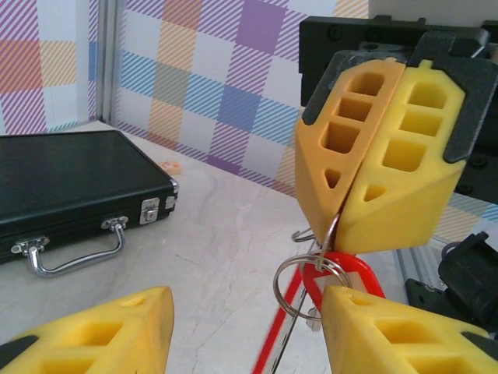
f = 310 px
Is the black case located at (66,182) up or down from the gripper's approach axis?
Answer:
down
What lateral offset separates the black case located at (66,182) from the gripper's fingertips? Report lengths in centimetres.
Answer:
22.6 centimetres to the left
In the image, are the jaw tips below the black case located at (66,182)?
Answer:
yes
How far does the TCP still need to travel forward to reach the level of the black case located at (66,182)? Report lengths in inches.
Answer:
11.1 inches
